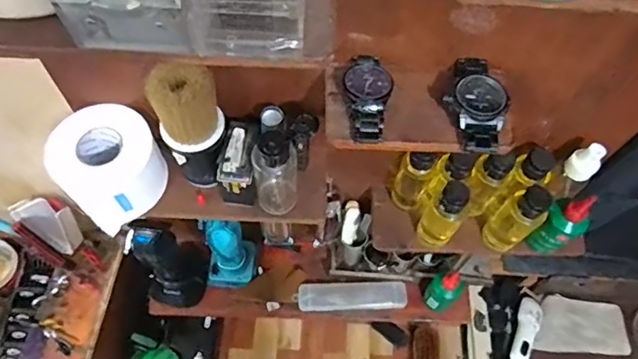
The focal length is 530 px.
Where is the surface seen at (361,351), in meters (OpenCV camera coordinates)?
(0.069, 0.280, 0.862)

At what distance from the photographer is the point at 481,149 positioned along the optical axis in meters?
0.394

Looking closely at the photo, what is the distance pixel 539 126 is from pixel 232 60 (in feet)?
1.099

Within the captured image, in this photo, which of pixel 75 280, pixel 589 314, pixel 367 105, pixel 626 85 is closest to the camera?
pixel 367 105

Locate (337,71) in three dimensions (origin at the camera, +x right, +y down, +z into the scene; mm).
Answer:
(15, -89, 435)

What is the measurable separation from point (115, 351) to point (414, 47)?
2.168 feet

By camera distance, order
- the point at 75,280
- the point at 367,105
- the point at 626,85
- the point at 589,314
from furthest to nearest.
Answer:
the point at 589,314 > the point at 75,280 > the point at 626,85 > the point at 367,105

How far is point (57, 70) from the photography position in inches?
18.33

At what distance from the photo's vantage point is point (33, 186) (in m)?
0.754

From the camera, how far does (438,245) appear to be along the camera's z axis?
59.7 cm

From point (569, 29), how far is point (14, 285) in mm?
850

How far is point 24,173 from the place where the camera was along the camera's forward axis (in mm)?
733

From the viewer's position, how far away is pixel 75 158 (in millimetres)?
480

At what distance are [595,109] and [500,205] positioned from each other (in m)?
0.141

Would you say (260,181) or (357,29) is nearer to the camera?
(357,29)

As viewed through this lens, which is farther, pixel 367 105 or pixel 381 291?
pixel 381 291

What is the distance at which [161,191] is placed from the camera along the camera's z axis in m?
0.527

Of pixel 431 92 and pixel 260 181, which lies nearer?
pixel 431 92

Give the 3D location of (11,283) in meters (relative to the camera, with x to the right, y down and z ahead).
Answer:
(-0.488, 0.165, 0.839)

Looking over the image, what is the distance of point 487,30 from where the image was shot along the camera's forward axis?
401 mm

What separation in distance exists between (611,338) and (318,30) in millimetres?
988

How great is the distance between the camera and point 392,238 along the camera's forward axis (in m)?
0.606

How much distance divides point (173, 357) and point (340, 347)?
0.266 meters
